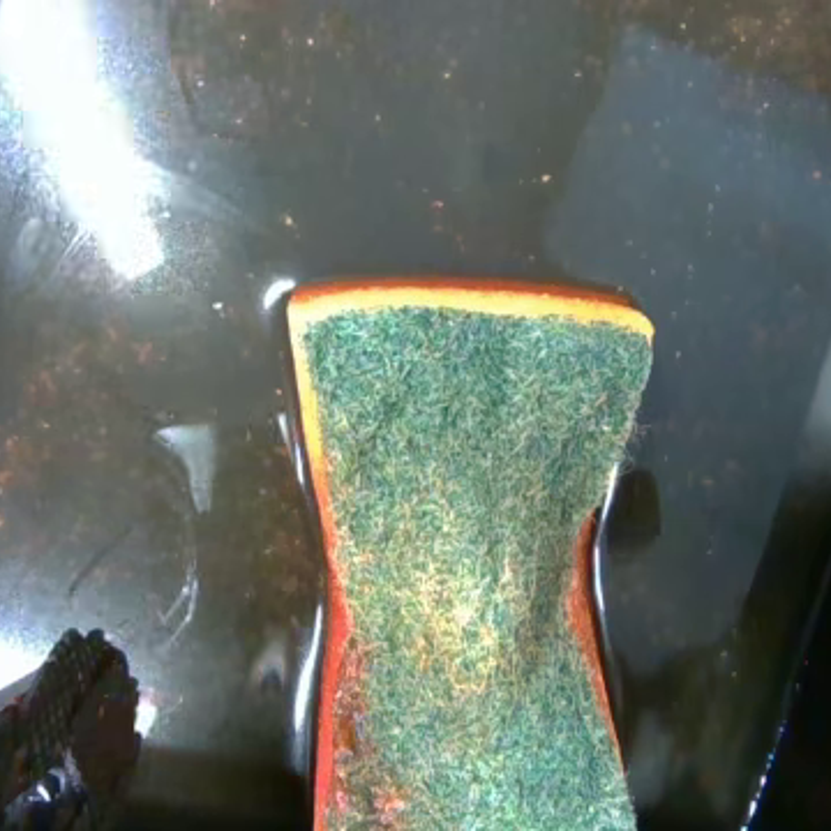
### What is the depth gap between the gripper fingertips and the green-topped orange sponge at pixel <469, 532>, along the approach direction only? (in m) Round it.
around 0.03 m

